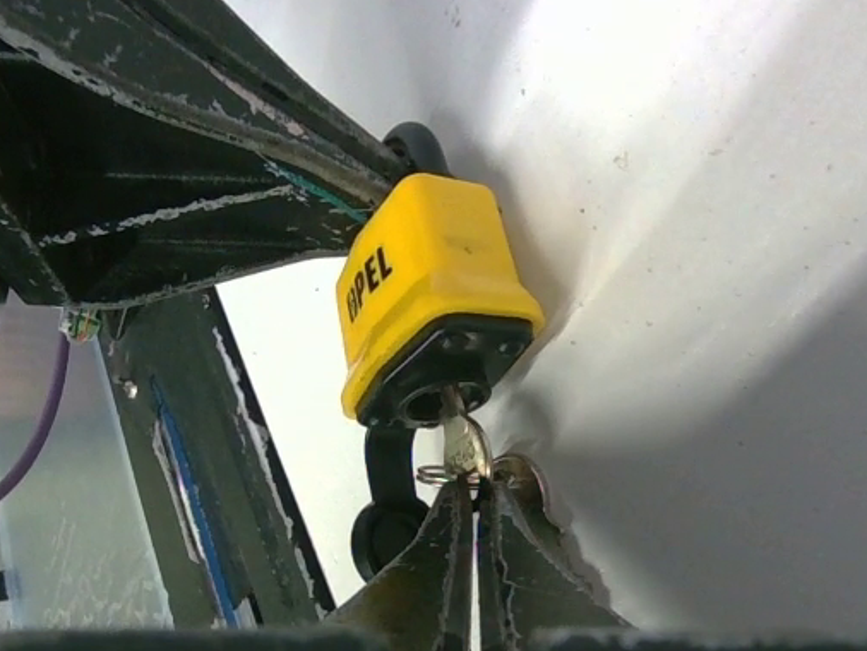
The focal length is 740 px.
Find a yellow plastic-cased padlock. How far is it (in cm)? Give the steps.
Position in the image: (441, 314)
Endpoints: (433, 174), (444, 386)
Size in the image = √((444 - 433)² + (386 - 174)²) = 212 px
Physical size ≈ 4.2 cm
Depth = focal length × physical size / size in the image = 740 × 4.2 / 212 = 14.7 cm
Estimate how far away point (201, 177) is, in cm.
14.3
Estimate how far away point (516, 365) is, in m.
0.158
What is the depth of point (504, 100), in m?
0.159
